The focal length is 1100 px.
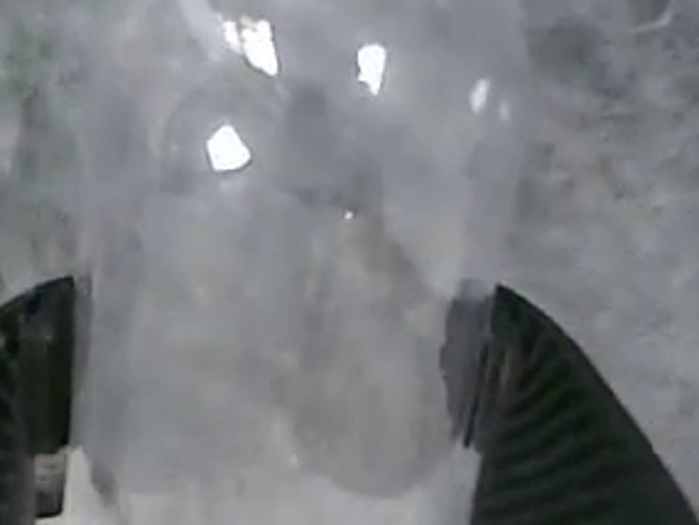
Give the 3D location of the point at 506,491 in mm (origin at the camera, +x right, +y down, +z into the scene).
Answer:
(14, 21, 104)

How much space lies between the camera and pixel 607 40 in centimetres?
14.0

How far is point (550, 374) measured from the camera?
4.75 inches

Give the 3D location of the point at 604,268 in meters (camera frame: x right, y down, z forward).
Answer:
(0.036, 0.001, 0.159)

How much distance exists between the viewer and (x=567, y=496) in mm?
103

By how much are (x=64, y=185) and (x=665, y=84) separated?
84 millimetres

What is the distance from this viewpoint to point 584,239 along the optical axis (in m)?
0.157

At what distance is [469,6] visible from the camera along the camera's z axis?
0.134 meters

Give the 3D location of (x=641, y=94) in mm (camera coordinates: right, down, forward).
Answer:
(38, -22, 144)

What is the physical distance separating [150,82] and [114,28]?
0.011 m

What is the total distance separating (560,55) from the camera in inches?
5.57

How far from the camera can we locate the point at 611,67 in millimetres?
142

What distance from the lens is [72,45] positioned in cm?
14.5

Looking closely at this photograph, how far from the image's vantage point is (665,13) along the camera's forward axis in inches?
5.43
